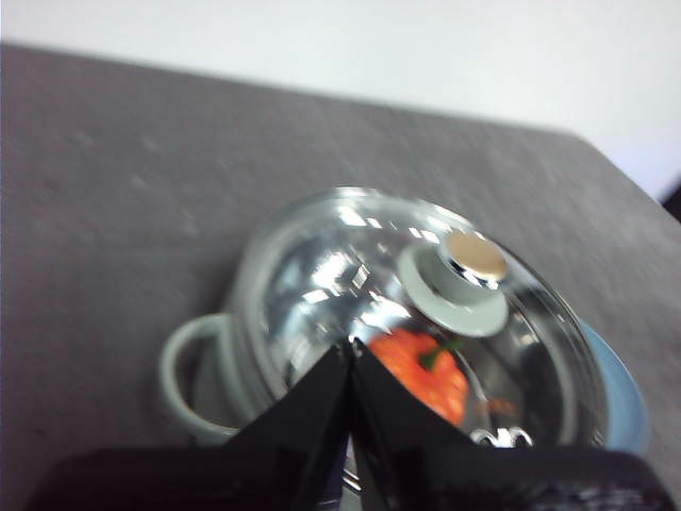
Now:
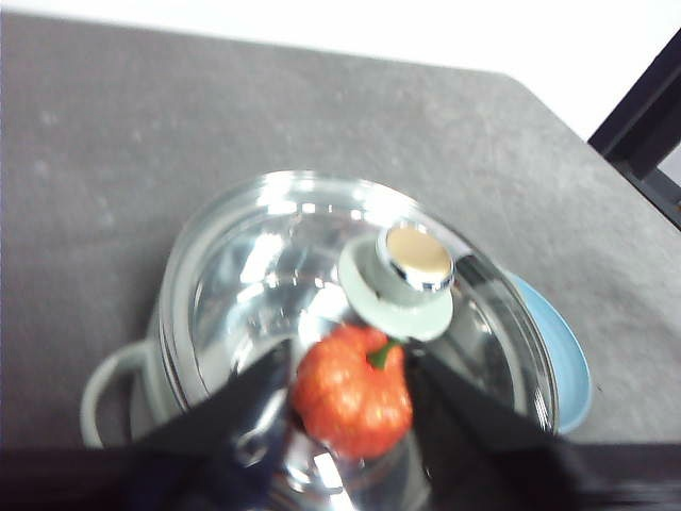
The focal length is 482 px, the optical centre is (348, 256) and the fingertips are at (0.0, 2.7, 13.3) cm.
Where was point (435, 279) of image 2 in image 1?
[491, 278]
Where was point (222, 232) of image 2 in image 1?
[294, 236]
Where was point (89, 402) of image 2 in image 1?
[171, 359]
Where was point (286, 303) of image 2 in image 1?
[343, 312]
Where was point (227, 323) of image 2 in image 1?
[289, 323]
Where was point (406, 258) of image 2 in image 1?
[465, 258]
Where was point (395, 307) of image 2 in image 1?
[450, 302]
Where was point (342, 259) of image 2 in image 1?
[403, 261]
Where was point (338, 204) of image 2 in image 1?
[399, 222]
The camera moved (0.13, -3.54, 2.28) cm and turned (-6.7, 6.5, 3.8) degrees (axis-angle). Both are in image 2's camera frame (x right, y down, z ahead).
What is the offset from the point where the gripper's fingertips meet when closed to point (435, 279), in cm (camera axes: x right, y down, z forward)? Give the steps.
In image 1: (491, 278)
Lens distortion: small
With the camera's turn undone = (491, 278) rotated by (6.7, -6.5, -3.8) degrees = (433, 214)
Disparity in y = 214 − 279 = -65 px
Pixels from centre = 214 − 256 = -42 px
Depth = (focal length × move down − pixels from centre × move ahead) / disparity = (482 × (-3.54) − (-42) × 2.28) / (-65) = (-1706.28 − (-95.76)) / (-65) = -1610.52 / (-65) = 24.8 cm
Right of the camera = (x − centre x) × depth / focal length = (435 − 348) × 24.8 / 482 = 4.5 cm
Down from the camera = (y − centre y) × depth / focal length = (279 − 256) × 24.8 / 482 = 1.2 cm
From the fingertips = (right, down, depth) − fingertips = (4.5, 1.2, 24.8) − (0.0, 2.7, 13.3) = (4.5, -1.5, 11.5) cm
Between the fingers? no
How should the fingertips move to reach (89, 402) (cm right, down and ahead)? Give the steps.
In image 1: (171, 359)
Lens distortion: small
With the camera's turn undone = (171, 359) rotated by (6.7, -6.5, -3.8) degrees = (116, 318)
Disparity in y = 318 − 402 = -84 px
Pixels from centre = 318 − 256 = 62 px
Depth = (focal length × move down − pixels from centre × move ahead) / disparity = (482 × (-3.54) − 62 × 2.28) / (-84) = (-1706.28 − 141.36) / (-84) = -1847.64 / (-84) = 22.0 cm
Right of the camera = (x − centre x) × depth / focal length = (89 − 348) × 22.0 / 482 = -11.8 cm
Down from the camera = (y − centre y) × depth / focal length = (402 − 256) × 22.0 / 482 = 6.7 cm
From the fingertips = (right, down, depth) − fingertips = (-11.8, 6.7, 22.0) − (0.0, 2.7, 13.3) = (-11.8, 4.0, 8.7) cm
Between the fingers? no
